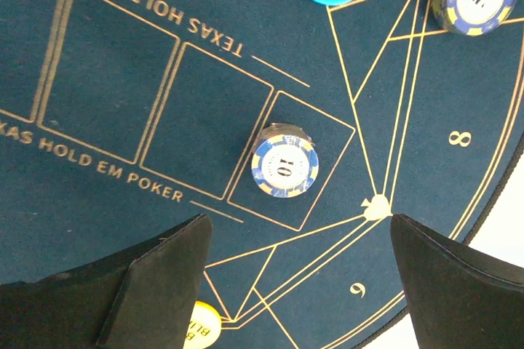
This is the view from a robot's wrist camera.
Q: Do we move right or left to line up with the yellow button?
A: left
